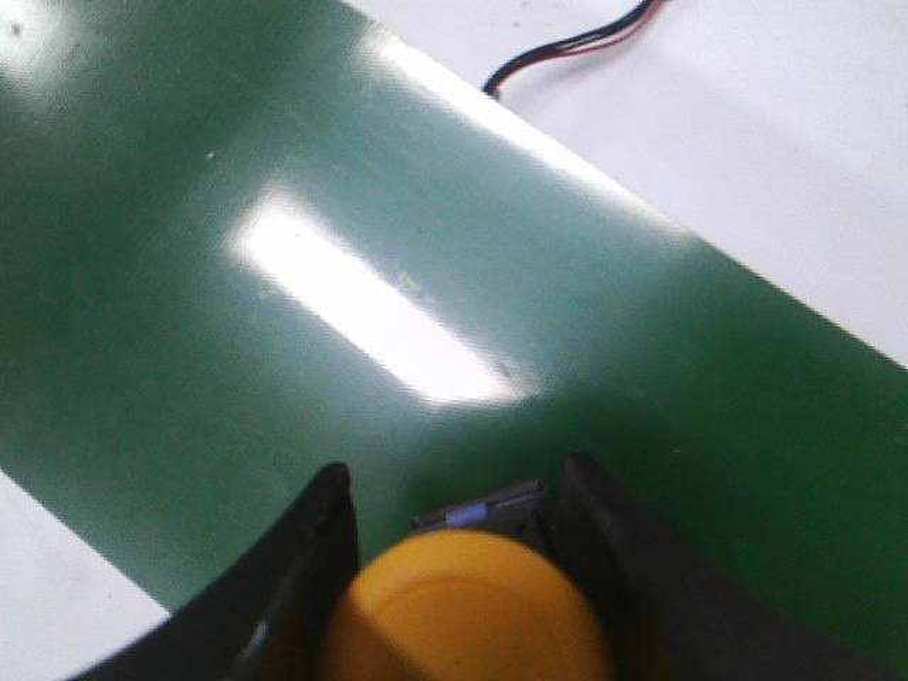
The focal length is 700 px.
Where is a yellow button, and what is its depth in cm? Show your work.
Location: (456, 603)
Edges: (339, 605), (588, 605)
Apparent size = 588 - 339 = 249 px
True size ~ 3.2 cm
Distance from the camera = focal length * true size / apparent size = 700 * 3.2 / 249 = 9.0 cm
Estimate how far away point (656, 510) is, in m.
0.164
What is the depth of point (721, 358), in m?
0.167
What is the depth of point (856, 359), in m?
0.164
